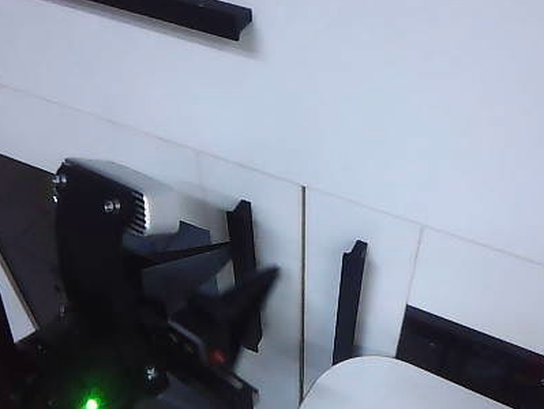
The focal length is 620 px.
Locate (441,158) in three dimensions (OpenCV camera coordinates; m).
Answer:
(0.078, -0.021, 0.281)

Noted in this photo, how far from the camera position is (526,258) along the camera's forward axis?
0.968ft

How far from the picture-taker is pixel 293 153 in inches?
12.81

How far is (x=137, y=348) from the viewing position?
320 millimetres

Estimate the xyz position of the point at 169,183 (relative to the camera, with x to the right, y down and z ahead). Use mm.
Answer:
(-65, -13, 397)

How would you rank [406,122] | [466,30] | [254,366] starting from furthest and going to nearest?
1. [254,366]
2. [406,122]
3. [466,30]

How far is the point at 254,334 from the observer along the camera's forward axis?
1.485 feet

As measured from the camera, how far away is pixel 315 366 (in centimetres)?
46.0

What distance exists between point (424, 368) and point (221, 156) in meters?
0.191

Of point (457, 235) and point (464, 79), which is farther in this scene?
point (457, 235)

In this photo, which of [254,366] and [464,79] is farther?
[254,366]

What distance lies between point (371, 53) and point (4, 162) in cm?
34.0

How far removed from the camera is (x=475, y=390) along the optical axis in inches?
15.18

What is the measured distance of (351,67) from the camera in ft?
0.894

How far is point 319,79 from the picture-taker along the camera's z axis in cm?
28.6

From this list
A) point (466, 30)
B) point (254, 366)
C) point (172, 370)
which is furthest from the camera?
point (254, 366)

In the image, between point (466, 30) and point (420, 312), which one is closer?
point (466, 30)

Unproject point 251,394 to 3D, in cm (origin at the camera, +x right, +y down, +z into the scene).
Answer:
(-1.0, 9.8, 32.0)

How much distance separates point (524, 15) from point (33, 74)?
291 mm

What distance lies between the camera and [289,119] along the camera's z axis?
1.020 ft

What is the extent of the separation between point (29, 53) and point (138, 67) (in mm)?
83

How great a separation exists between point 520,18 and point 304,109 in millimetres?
111

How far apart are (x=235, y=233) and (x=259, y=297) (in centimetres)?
4.3
